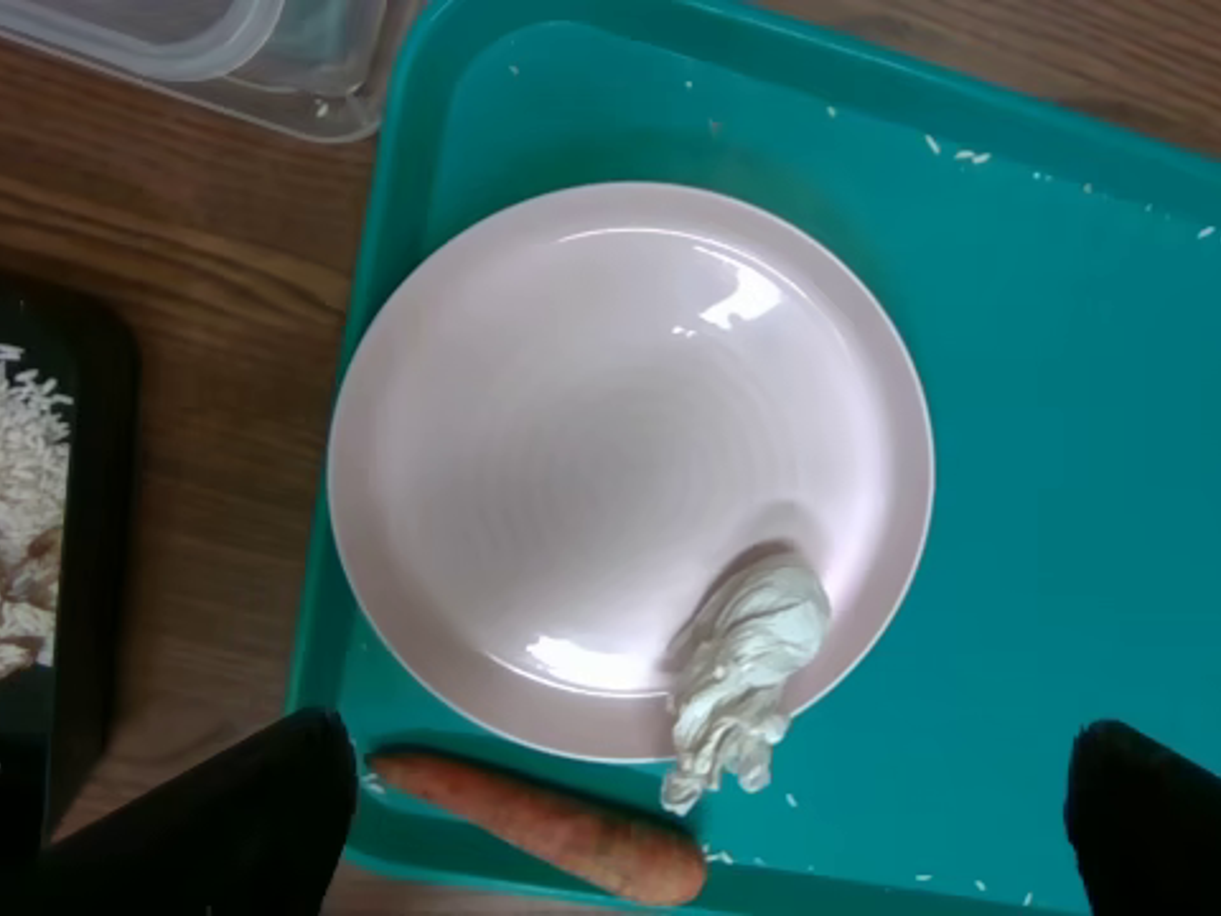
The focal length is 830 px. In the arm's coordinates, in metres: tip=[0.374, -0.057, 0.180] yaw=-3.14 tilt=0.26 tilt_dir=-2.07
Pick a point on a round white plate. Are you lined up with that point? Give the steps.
Round white plate: pixel (629, 408)
Where the gripper would land: (642, 436)
Offset right in the picture ≈ -0.004 m
Offset up in the picture ≈ 0.010 m
Picture right, in the arm's axes = (cos(yaw), sin(yaw)) = (cos(-3.14), sin(-3.14)) = (-1.000, -0.002)
Picture up, in the arm's axes = (-sin(yaw), cos(yaw)) = (0.002, -1.000)
Move = offset right × picture right + offset up × picture up = -0.004 × (-1.000, -0.002) + 0.010 × (0.002, -1.000) = (0.004, -0.010) m
Goal = tip + move = (0.374, -0.057) + (0.004, -0.010) = (0.378, -0.067) m
Length of the move = √(0.004² + (-0.010)²) = 0.011 m
Lined up (within 0.02 m)? 0.011 < 0.02, so yes
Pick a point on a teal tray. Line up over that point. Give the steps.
Teal tray: pixel (1217, 354)
Where the gripper would land: (642, 436)
Offset right in the picture ≈ 0.201 m
Offset up in the picture ≈ 0.028 m
Picture right, in the arm's axes = (cos(yaw), sin(yaw)) = (cos(-3.14), sin(-3.14)) = (-1.000, -0.002)
Picture up, in the arm's axes = (-sin(yaw), cos(yaw)) = (0.002, -1.000)
Move = offset right × picture right + offset up × picture up = 0.201 × (-1.000, -0.002) + 0.028 × (0.002, -1.000) = (-0.201, -0.028) m
Goal = tip + move = (0.374, -0.057) + (-0.201, -0.028) = (0.173, -0.085) m
Length of the move = √((-0.201)² + (-0.028)²) = 0.203 m
Lined up already (within 0.02 m)? 0.203 ≥ 0.02, so no
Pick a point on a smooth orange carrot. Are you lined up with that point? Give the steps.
Smooth orange carrot: pixel (637, 856)
Where the gripper would land: (642, 436)
Offset right in the picture ≈ -0.003 m
Offset up in the picture ≈ -0.146 m
Picture right, in the arm's axes = (cos(yaw), sin(yaw)) = (cos(-3.14), sin(-3.14)) = (-1.000, -0.002)
Picture up, in the arm's axes = (-sin(yaw), cos(yaw)) = (0.002, -1.000)
Move = offset right × picture right + offset up × picture up = -0.003 × (-1.000, -0.002) + (-0.146) × (0.002, -1.000) = (0.003, 0.146) m
Goal = tip + move = (0.374, -0.057) + (0.003, 0.146) = (0.377, 0.089) m
Length of the move = √(0.003² + 0.146²) = 0.146 m
Lined up (within 0.02 m)? 0.146 ≥ 0.02, so no
